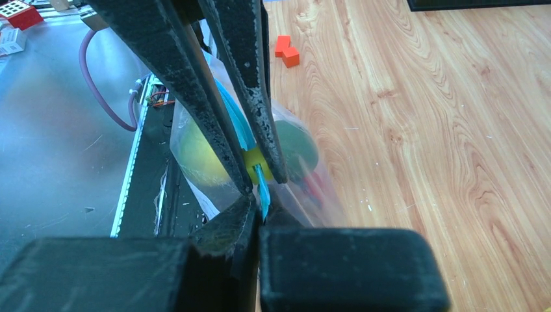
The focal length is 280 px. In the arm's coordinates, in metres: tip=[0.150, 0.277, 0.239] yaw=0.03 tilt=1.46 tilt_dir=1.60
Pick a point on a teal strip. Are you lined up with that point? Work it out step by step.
Teal strip: pixel (262, 192)
Going straight down, the gripper lands at: (261, 188)
Offset right in the picture ≈ 0.003 m
Offset up in the picture ≈ -0.018 m
Picture right, in the arm's axes = (cos(yaw), sin(yaw)) = (cos(0.03), sin(0.03)) = (1.000, 0.030)
Picture up, in the arm's axes = (-sin(yaw), cos(yaw)) = (-0.030, 1.000)
Move = offset right × picture right + offset up × picture up = 0.003 × (1.000, 0.030) + (-0.018) × (-0.030, 1.000) = (0.004, -0.018) m
New position = tip + move = (0.150, 0.277) + (0.004, -0.018) = (0.154, 0.259) m
Distance to move = √(0.004² + (-0.018)²) = 0.018 m
Lined up (within 0.02 m)? 0.018 < 0.02, so yes
